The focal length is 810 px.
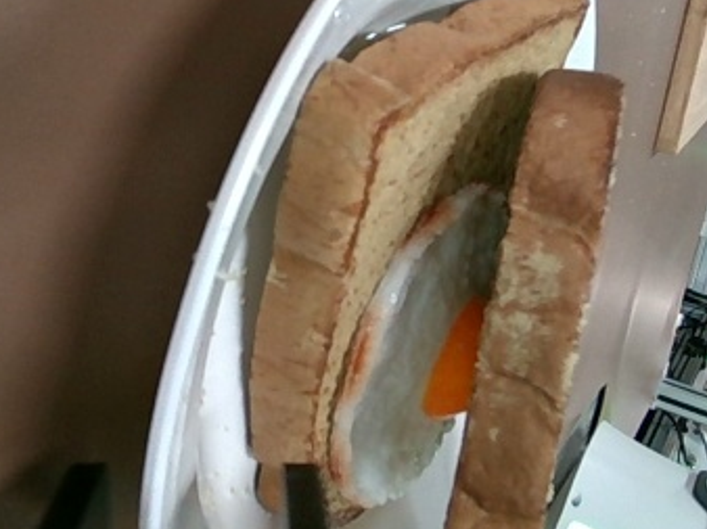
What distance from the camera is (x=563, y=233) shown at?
166mm

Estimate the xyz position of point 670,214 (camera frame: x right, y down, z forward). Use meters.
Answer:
(0.325, -0.054, 0.886)

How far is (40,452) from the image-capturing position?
144mm

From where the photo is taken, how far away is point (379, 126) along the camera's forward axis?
0.461ft

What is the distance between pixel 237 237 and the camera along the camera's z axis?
0.434 feet

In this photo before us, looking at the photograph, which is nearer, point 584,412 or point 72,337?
point 72,337

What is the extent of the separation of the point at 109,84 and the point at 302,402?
0.272 feet

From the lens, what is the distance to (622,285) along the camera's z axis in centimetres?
71.1

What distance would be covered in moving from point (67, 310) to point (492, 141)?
0.366 ft

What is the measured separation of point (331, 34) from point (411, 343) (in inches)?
3.23

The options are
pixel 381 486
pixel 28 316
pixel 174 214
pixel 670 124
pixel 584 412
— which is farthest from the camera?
pixel 584 412

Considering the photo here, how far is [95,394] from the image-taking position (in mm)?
152

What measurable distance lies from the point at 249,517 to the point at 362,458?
31mm

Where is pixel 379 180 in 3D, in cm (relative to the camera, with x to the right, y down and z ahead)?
(0.5, -1.6, 15.3)

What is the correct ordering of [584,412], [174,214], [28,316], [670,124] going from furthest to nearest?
[584,412] > [670,124] > [174,214] > [28,316]

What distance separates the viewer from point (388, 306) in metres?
0.183

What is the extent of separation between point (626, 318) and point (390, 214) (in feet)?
2.217

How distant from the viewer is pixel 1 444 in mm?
134

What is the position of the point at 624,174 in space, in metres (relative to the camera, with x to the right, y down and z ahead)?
(0.182, -0.062, 0.576)

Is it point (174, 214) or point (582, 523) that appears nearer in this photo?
point (174, 214)

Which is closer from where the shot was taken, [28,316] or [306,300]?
[28,316]

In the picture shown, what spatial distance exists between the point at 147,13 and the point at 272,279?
0.060 metres

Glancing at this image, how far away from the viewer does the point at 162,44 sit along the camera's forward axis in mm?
140
